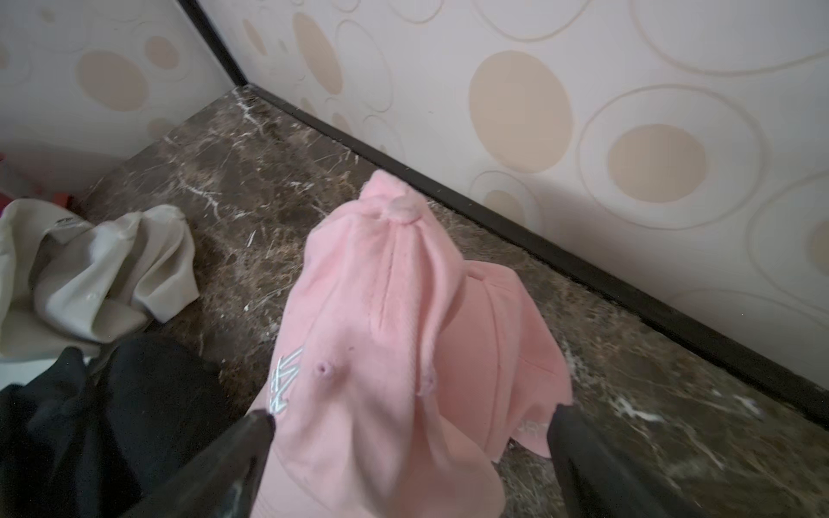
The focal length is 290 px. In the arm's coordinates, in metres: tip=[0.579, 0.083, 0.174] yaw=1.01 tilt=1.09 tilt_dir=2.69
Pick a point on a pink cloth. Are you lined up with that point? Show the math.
Pink cloth: pixel (393, 320)
Spot straight below the gripper: (419, 425)
Error right in the picture ≈ -0.007 m
Error up in the picture ≈ 0.031 m
Picture right, in the arm's axes = (cos(yaw), sin(yaw)) = (cos(1.01), sin(1.01)) = (0.532, 0.847)
Picture up, in the arm's axes = (-sin(yaw), cos(yaw)) = (-0.847, 0.532)
Move = error right × picture right + error up × picture up = -0.007 × (0.532, 0.847) + 0.031 × (-0.847, 0.532) = (-0.030, 0.011) m
New position = tip + move = (0.579, 0.083) + (-0.030, 0.011) = (0.549, 0.094) m
Distance to move = √((-0.030)² + 0.011²) = 0.032 m
Lined up (within 0.02 m)? 0.032 ≥ 0.02, so no
